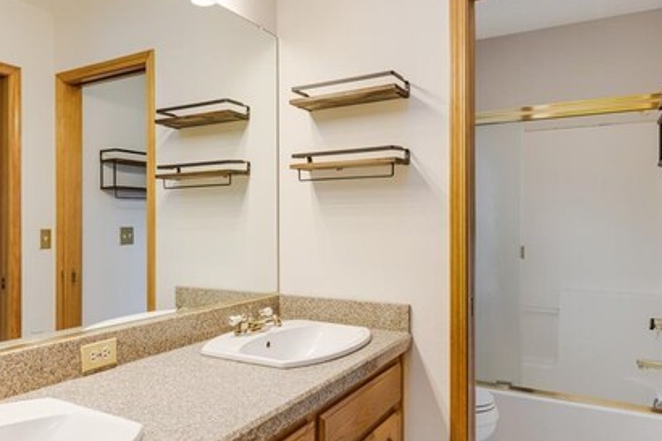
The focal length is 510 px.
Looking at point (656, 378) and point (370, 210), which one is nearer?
point (370, 210)

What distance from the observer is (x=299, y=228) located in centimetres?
216

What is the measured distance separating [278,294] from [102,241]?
87 centimetres

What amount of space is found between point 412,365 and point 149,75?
55.8 inches

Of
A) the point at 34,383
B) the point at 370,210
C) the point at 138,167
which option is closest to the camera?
the point at 34,383

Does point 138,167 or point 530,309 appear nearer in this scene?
point 138,167

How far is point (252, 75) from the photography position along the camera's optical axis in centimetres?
210

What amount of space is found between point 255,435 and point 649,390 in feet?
9.45

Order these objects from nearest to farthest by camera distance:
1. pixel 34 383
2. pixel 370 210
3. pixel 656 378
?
pixel 34 383 < pixel 370 210 < pixel 656 378

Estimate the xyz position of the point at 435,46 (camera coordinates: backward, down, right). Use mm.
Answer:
(-1914, -643, 375)

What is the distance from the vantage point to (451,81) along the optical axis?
74.0 inches

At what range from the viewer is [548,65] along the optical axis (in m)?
3.41

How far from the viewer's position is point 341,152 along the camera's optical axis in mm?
1972

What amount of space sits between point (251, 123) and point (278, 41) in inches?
16.1

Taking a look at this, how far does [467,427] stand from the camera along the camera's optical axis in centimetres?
188

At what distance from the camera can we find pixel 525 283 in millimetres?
3535

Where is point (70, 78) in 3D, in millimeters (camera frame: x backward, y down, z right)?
(-1346, -397, -729)

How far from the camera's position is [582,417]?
106 inches

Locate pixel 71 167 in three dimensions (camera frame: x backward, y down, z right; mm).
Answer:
(-1367, -151, -735)

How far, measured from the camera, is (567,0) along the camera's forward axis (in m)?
2.98

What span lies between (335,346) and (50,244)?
99cm

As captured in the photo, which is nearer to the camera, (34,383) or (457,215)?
(34,383)

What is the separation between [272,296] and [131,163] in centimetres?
84
